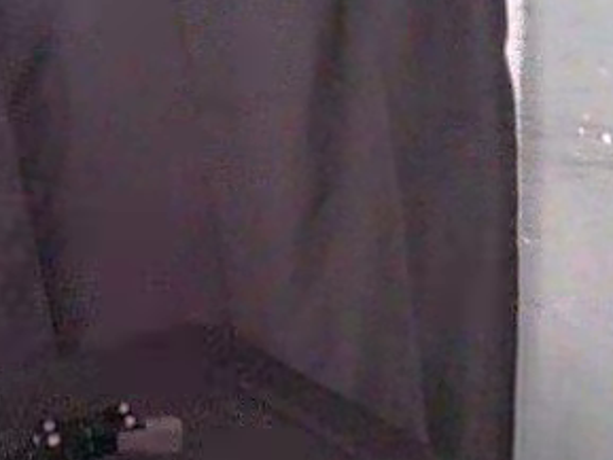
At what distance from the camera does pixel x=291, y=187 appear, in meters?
~0.888 meters.
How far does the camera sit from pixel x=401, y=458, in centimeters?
~62.5 centimeters.
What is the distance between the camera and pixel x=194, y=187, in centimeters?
~86.3 centimeters.
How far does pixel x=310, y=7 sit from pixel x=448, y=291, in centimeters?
~32.9 centimeters.
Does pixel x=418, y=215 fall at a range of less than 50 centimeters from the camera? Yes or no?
No.
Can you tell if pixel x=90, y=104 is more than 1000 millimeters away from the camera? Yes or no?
No.
